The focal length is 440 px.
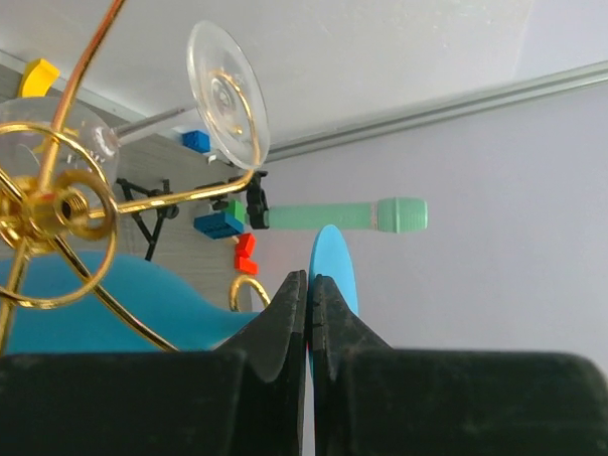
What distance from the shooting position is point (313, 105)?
30.55 inches

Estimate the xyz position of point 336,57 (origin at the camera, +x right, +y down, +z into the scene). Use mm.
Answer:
(48, -245, 624)

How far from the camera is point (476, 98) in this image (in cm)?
81.6

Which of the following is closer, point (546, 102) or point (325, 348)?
point (325, 348)

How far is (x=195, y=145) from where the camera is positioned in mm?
818

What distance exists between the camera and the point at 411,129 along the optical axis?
874mm

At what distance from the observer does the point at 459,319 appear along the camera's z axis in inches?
32.03

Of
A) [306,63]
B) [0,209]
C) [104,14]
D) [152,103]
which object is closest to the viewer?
[0,209]

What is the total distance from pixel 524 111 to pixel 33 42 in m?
0.79

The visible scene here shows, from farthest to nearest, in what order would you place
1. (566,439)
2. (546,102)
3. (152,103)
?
(546,102) > (152,103) > (566,439)

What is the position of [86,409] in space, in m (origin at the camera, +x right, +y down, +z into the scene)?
(-0.016, 0.013, 0.032)

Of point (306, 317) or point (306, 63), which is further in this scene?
point (306, 63)

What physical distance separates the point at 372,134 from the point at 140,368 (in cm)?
89.3

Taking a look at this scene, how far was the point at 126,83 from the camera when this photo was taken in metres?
0.61

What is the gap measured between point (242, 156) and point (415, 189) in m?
0.70

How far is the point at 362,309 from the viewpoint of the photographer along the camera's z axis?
87.6 cm

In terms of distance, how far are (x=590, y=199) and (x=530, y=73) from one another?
0.816 ft

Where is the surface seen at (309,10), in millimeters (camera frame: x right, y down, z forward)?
(7, -255, 507)

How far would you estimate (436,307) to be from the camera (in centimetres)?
83.0

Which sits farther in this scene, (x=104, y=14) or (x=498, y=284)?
(x=498, y=284)

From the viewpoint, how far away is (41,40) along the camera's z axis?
490 millimetres

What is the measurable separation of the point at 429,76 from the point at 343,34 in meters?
0.22

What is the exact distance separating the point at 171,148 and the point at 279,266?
1.107 ft
